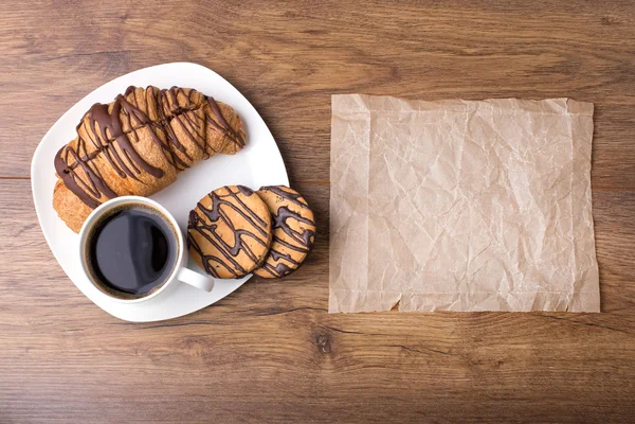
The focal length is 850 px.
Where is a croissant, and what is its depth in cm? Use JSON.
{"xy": [140, 147], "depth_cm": 66.6}
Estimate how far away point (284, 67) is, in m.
0.75
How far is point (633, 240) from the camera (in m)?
0.74
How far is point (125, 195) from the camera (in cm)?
67.4
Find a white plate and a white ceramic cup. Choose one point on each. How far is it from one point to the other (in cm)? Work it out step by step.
White plate: at (173, 196), depth ~ 71.0 cm
White ceramic cup: at (178, 239), depth ~ 66.2 cm
Gap across the image ~ 3.6 cm
Depth gap = 71.0 - 66.2 = 4.8 cm
Distance = sqrt(gap across the image**2 + depth gap**2) = sqrt(3.6**2 + 4.8**2) = 6.0 cm
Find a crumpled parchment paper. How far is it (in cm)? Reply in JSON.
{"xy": [460, 205], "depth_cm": 73.8}
